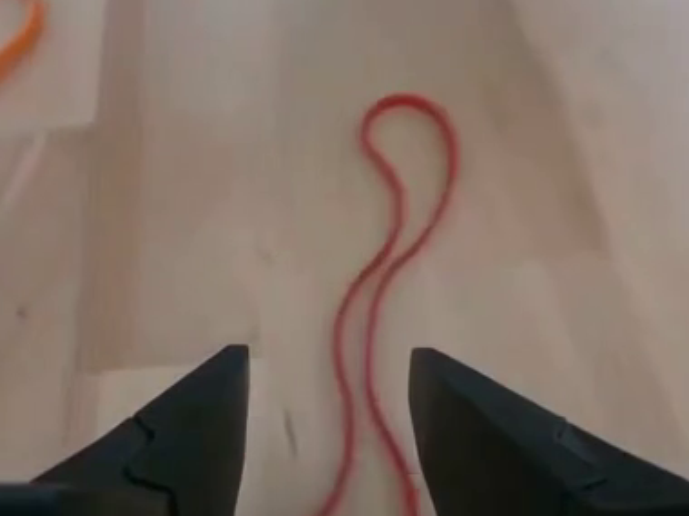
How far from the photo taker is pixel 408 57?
19.1 centimetres

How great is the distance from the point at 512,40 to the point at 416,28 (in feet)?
0.10

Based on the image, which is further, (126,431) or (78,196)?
(78,196)

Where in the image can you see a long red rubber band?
(374, 305)

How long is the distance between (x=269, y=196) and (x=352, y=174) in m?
0.03

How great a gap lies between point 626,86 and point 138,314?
0.522 ft

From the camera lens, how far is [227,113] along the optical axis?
0.582 ft

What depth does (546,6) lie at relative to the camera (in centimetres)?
20.4

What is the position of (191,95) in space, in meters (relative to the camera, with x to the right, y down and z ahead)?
(-0.048, -0.051, 0.180)

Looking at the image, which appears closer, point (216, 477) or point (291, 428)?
point (216, 477)

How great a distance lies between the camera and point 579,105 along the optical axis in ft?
0.60

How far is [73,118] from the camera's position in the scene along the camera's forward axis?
17.4 cm

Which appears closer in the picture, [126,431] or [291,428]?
[126,431]

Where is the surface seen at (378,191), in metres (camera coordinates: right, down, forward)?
(0.009, -0.019, 0.166)

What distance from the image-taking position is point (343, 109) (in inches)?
7.08

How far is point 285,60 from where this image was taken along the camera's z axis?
0.19m

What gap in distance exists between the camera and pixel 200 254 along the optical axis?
0.15 m

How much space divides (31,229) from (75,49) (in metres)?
0.07
